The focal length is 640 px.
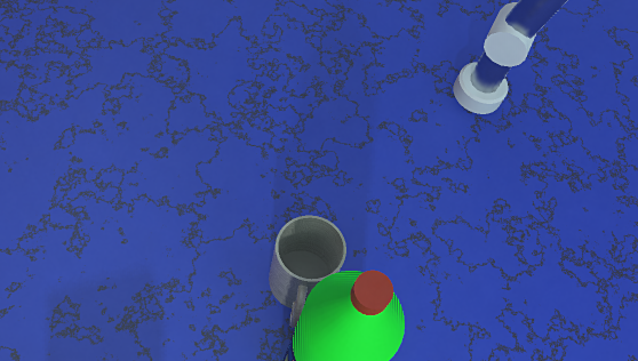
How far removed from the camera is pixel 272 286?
2.519 feet

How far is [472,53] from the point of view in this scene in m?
1.017

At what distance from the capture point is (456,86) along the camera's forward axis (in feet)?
3.131

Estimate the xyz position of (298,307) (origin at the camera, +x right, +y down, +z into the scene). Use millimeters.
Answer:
(-21, 137, 691)

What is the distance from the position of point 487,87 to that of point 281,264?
1.418ft

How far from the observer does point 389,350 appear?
0.520 metres

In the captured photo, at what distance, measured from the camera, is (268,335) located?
0.758m

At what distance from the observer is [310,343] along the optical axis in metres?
0.523

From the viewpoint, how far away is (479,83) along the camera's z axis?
3.035 ft

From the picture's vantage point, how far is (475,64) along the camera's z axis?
0.959 metres

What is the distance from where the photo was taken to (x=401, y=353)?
76.8 cm

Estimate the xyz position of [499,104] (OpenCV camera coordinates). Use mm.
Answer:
(271, -115, 948)

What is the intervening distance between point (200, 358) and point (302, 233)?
0.181 metres

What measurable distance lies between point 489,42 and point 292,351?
1.607ft

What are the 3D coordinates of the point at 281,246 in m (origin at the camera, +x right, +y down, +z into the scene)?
(-0.044, 0.078, 0.762)
